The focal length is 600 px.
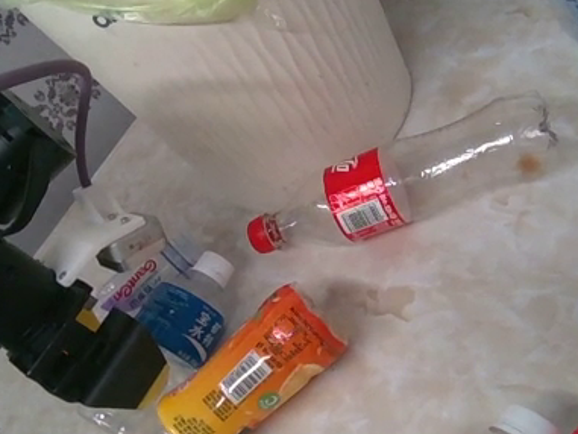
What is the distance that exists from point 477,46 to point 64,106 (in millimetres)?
565

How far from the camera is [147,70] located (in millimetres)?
423

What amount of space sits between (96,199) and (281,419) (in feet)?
0.685

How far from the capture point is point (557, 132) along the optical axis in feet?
1.444

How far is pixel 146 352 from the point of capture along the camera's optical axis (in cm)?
39.1

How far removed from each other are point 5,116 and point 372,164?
0.238 m

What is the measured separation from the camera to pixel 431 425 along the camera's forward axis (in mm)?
354

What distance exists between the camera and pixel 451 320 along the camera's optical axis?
1.283 feet

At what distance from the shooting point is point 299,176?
50.4cm

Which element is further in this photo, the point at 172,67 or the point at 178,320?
the point at 178,320

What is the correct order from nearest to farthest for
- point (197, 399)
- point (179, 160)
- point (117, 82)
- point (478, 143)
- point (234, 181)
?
point (197, 399), point (478, 143), point (117, 82), point (234, 181), point (179, 160)

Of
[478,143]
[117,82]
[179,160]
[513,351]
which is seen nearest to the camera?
[513,351]

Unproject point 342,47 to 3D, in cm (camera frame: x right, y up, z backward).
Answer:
(4.0, 12.8, -45.7)

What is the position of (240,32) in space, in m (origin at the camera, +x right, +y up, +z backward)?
(-0.032, 0.122, -0.403)

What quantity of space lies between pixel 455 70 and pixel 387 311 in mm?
249

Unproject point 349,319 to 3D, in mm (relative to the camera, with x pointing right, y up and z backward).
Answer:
(45, -76, -436)

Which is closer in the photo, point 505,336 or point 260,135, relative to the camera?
point 505,336

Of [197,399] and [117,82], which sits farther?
[117,82]

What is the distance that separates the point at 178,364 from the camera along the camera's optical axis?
486mm

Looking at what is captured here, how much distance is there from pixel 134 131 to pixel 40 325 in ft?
1.644

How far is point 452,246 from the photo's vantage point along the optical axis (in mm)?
427

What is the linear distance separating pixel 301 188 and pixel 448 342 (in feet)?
0.556

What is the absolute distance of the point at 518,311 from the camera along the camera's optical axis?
0.370 metres
